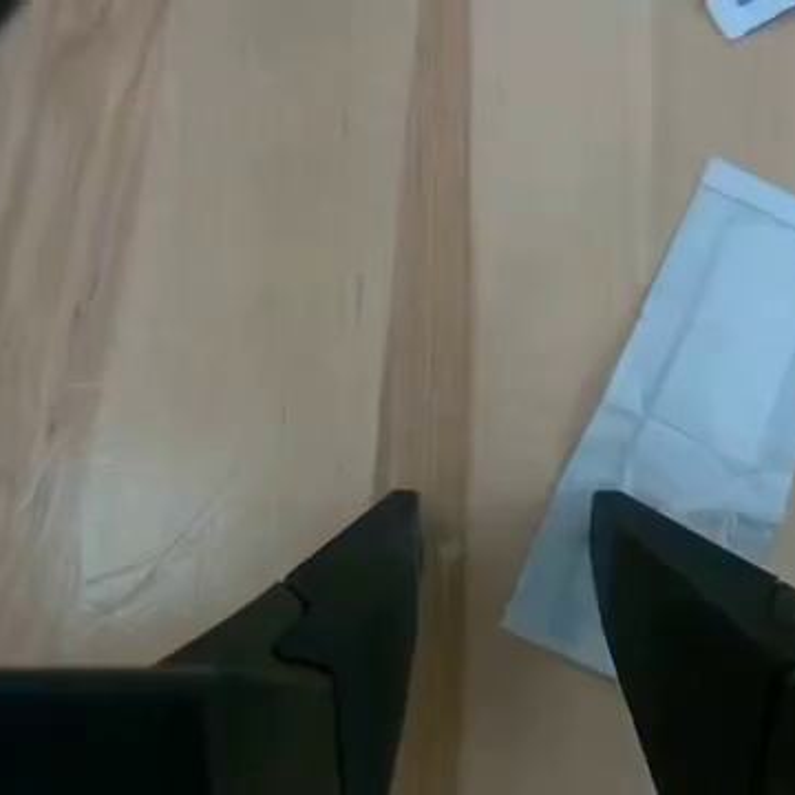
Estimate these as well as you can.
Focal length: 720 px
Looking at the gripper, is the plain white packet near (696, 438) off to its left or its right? Right
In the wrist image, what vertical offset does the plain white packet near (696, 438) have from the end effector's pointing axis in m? Up by 0.010 m
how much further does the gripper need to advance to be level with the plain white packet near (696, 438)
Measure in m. 0.011 m
